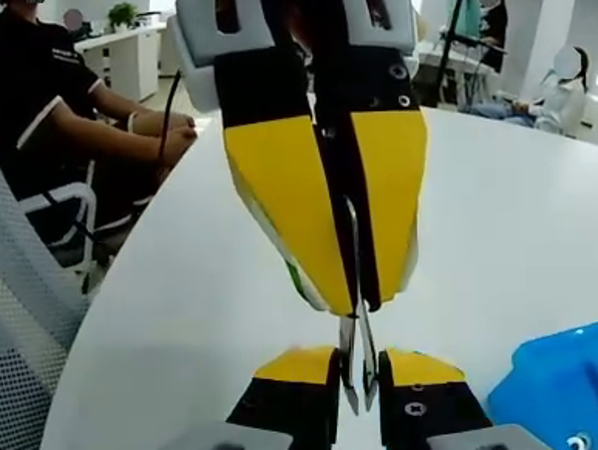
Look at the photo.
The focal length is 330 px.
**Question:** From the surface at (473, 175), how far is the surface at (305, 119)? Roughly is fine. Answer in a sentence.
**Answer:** Going straight from the surface at (473, 175) to the surface at (305, 119) covers 40 cm.

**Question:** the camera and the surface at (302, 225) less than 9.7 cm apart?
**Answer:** Yes

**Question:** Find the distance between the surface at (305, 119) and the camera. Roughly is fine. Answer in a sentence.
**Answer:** In camera coordinates, the surface at (305, 119) has a depth of 7 cm.

